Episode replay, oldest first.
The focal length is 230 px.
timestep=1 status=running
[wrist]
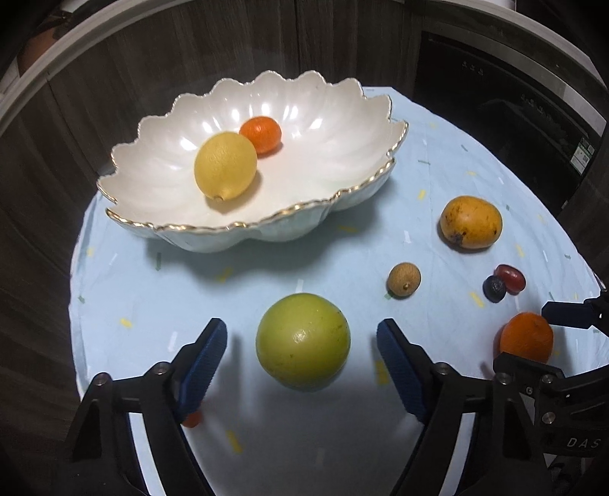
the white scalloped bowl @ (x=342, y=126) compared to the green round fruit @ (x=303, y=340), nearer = green round fruit
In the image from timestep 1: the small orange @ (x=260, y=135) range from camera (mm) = 207
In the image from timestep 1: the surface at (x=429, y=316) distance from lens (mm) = 139
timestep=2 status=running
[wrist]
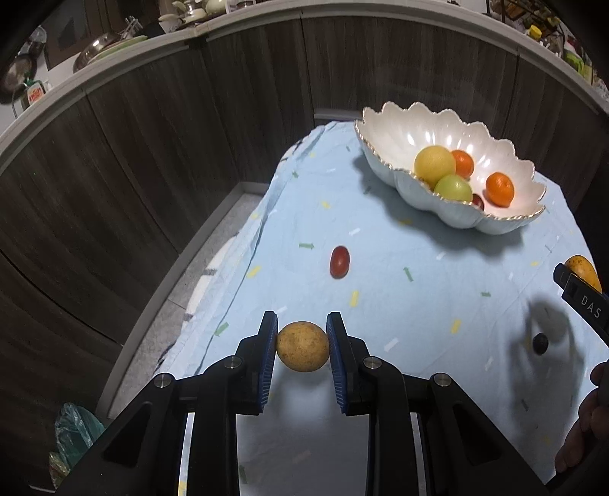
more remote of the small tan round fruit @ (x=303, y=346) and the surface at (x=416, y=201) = surface at (x=416, y=201)
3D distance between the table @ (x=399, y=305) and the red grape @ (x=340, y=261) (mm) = 65
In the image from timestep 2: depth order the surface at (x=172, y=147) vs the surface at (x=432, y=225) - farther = surface at (x=172, y=147)
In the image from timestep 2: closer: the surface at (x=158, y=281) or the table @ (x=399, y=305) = table @ (x=399, y=305)
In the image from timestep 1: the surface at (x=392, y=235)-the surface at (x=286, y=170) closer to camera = surface at (x=392, y=235)
